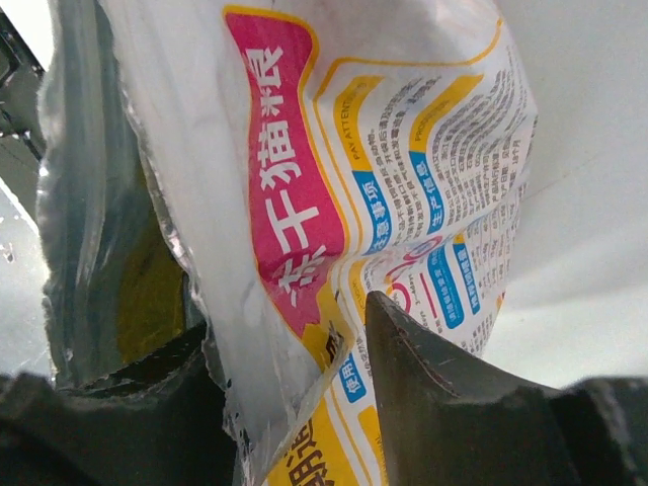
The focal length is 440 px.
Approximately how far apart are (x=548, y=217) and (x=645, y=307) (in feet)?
0.344

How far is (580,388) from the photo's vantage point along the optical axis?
37mm

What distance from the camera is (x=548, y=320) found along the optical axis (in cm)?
36.0

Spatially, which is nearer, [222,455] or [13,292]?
[222,455]

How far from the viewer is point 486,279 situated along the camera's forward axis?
0.236m

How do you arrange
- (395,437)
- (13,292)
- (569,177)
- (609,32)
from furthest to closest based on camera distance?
(13,292), (569,177), (609,32), (395,437)

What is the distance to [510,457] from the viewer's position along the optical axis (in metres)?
0.049

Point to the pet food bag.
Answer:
(361,152)

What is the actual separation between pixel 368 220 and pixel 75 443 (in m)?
0.123

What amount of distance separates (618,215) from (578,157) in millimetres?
52

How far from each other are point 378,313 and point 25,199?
455 mm

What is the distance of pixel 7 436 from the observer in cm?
3.5

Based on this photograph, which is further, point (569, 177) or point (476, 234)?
point (569, 177)

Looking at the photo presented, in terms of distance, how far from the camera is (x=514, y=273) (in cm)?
35.0

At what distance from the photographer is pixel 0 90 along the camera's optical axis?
0.387 m

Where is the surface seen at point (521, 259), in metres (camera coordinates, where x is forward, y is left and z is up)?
(0.344, -0.154, -0.013)

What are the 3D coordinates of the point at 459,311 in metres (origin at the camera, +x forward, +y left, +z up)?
(0.219, -0.067, -0.034)

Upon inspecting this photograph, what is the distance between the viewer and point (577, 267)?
336 mm
